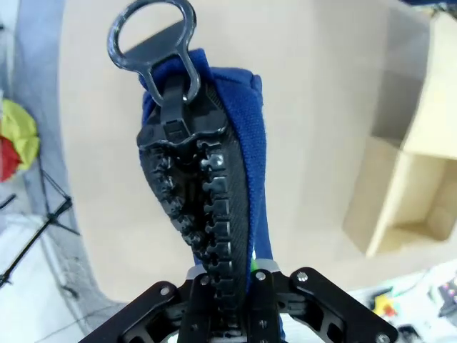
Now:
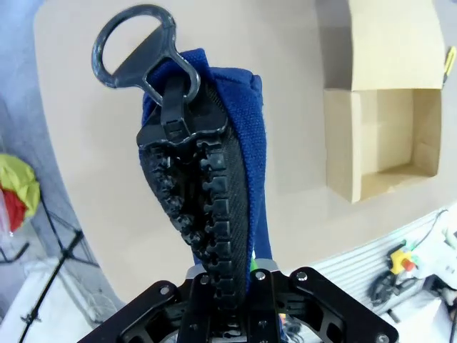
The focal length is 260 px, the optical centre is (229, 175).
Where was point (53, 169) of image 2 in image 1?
[56, 128]
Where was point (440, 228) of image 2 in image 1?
[427, 281]
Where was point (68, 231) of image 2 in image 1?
[58, 194]
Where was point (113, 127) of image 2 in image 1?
[137, 120]
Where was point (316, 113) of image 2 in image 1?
[355, 157]
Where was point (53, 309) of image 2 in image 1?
[26, 268]
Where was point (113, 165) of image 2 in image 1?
[128, 161]
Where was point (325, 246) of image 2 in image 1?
hidden
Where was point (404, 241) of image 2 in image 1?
[390, 287]
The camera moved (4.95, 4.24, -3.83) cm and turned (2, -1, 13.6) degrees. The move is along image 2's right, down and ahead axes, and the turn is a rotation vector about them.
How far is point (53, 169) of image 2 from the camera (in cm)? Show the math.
In image 1: (56, 128)
Lens distortion: too large to triangulate
Depth by eye ≈ 116.9 cm
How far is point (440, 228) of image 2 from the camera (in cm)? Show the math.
In image 1: (427, 281)
Lens distortion: too large to triangulate
Depth by eye ≈ 80.4 cm
